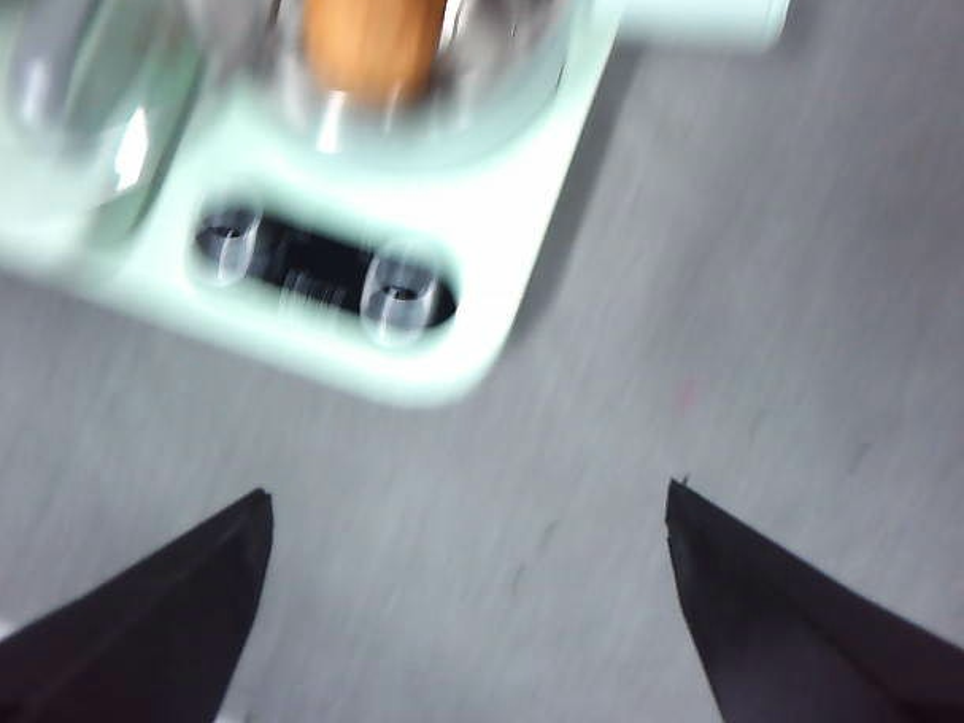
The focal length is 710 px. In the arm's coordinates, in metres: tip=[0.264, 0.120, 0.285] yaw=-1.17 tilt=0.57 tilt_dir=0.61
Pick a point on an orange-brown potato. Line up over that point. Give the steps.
Orange-brown potato: pixel (372, 11)
Spot straight below the gripper: (528, 485)
Offset right in the picture ≈ -0.054 m
Offset up in the picture ≈ 0.179 m
Picture right, in the arm's axes = (cos(yaw), sin(yaw)) = (cos(-1.17), sin(-1.17)) = (0.390, -0.921)
Picture up, in the arm's axes = (-sin(yaw), cos(yaw)) = (0.921, 0.390)
Move = offset right × picture right + offset up × picture up = -0.054 × (0.390, -0.921) + 0.179 × (0.921, 0.390) = (0.144, 0.120) m
New position = tip + move = (0.264, 0.120) + (0.144, 0.120) = (0.408, 0.240) m
Distance to move = √(0.144² + 0.120²) = 0.187 m
Already lined up (within 0.02 m)? 0.187 ≥ 0.02, so no
